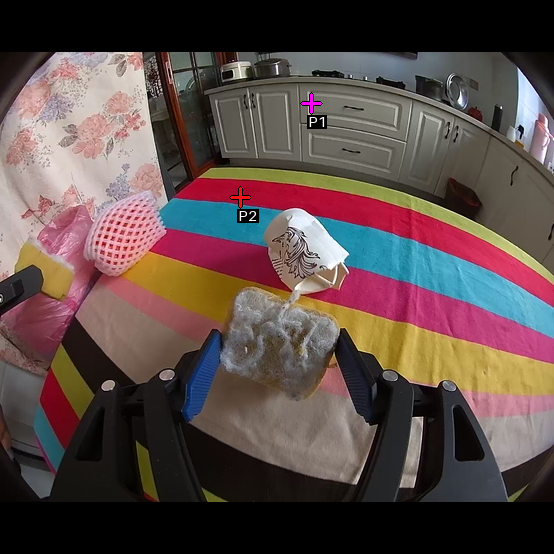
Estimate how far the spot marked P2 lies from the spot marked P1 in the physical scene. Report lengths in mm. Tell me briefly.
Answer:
Somewhere around 1337 mm.
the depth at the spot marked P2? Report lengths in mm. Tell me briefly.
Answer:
About 279 mm from the camera.
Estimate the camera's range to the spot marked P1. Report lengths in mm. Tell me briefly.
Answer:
It's about 1044 mm away.
